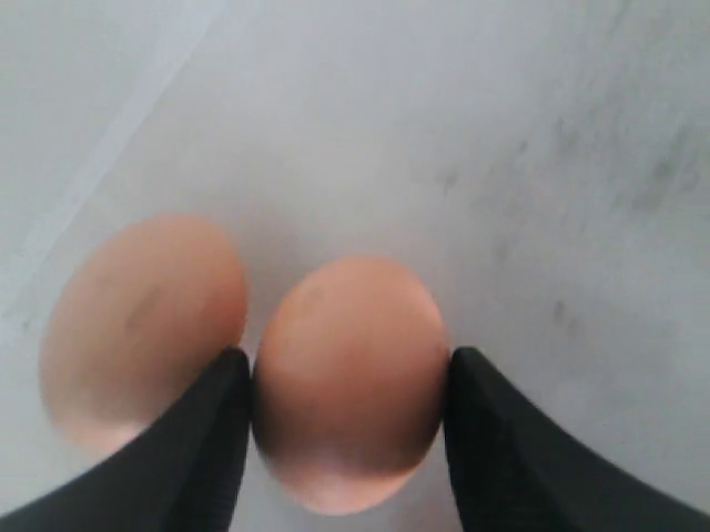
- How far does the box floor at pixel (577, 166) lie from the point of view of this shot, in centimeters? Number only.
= 12.2
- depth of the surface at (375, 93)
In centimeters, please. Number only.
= 13.2
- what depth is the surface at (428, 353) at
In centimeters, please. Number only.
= 10.7
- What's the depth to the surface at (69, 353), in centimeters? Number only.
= 11.4
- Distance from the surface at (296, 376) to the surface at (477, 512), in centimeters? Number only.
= 4.0
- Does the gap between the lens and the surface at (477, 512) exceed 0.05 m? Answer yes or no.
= Yes.
